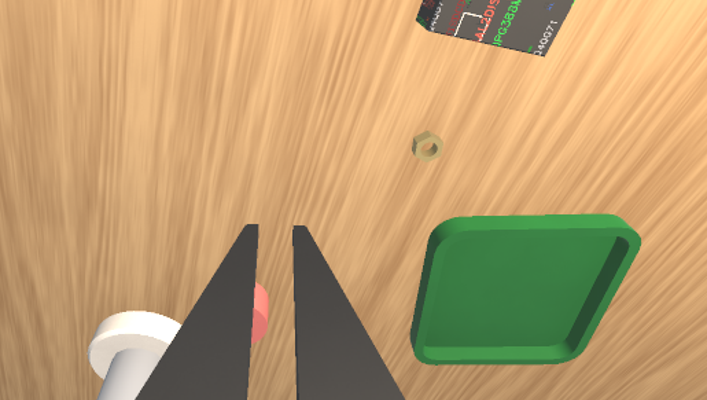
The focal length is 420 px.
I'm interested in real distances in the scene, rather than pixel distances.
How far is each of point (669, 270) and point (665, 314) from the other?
0.053 meters

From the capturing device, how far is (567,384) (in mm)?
455

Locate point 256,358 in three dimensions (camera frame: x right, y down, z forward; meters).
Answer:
(-0.093, 0.144, 0.386)

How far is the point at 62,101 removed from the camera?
22.4 centimetres

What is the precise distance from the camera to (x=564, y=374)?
0.445 metres

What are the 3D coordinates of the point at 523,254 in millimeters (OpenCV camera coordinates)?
(120, 39, 343)

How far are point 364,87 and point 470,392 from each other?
336mm

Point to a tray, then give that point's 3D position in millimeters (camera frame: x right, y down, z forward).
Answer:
(518, 287), at (122, 66, 363)

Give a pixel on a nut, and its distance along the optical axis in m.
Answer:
[427, 153], 0.278 m

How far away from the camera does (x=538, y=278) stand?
35.9 centimetres

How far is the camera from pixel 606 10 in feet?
0.808

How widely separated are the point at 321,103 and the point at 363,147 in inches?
1.61

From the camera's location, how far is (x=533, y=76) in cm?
26.2

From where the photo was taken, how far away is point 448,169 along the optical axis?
0.960 ft

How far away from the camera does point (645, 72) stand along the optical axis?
27.2cm
